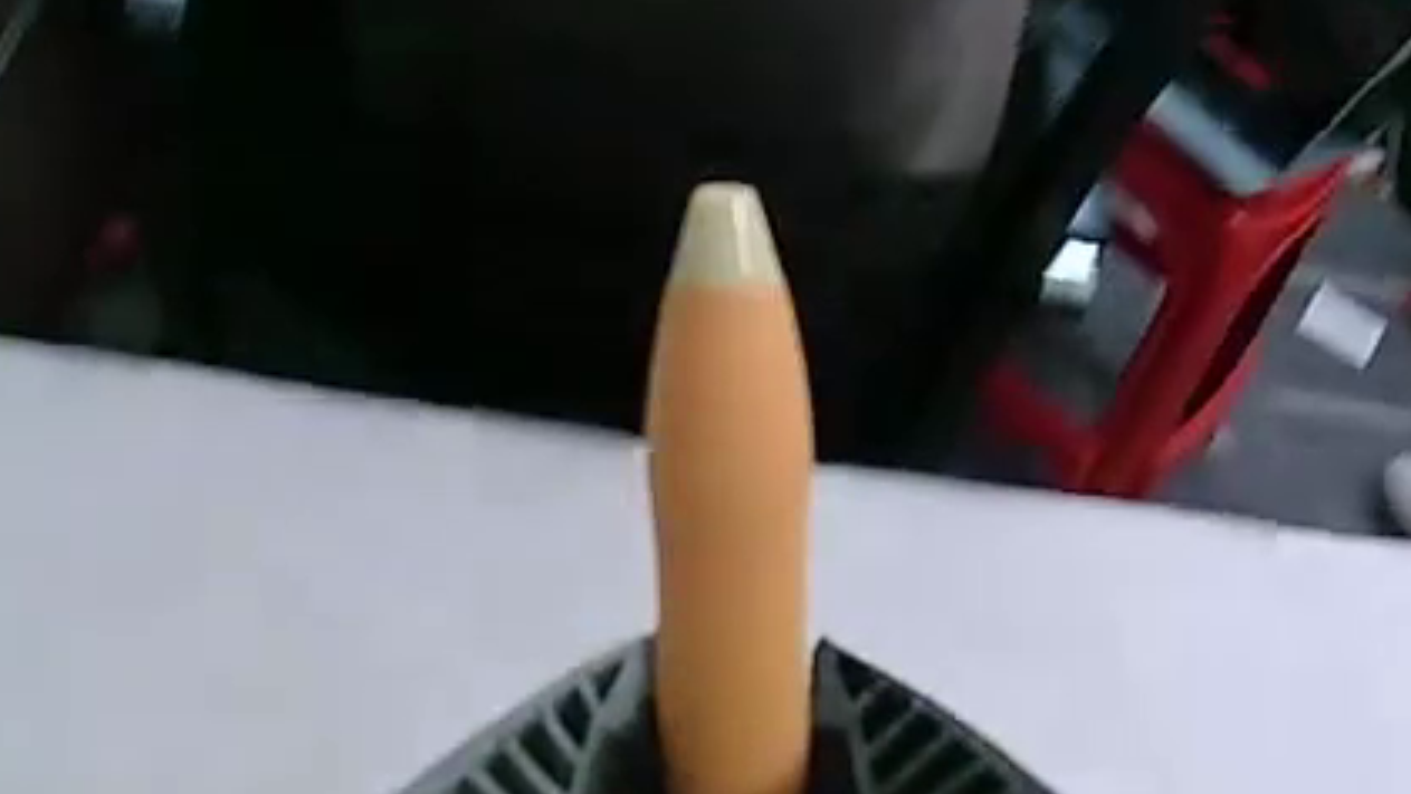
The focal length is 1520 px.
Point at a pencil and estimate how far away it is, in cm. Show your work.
Pixel: (732, 403)
Edges: (655, 693), (809, 693)
Apparent size = 809 − 655 = 154 px
Real size ≈ 1.2 cm
Distance = focal length × real size / apparent size = 1520 × 1.2 / 154 = 11.8 cm
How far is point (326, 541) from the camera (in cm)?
45.0
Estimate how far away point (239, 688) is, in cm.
41.9
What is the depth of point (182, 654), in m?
0.419
